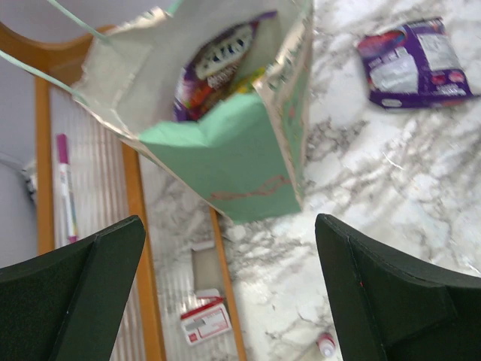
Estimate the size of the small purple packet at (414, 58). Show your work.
Actual size ≈ 12.6 cm
Edge pixels: (406, 23), (426, 106)
Size in pixels = sqrt((426 - 406)^2 + (106 - 23)^2) = 85 px
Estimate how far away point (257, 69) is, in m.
0.392
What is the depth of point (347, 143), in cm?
43.8
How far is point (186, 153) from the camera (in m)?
0.241
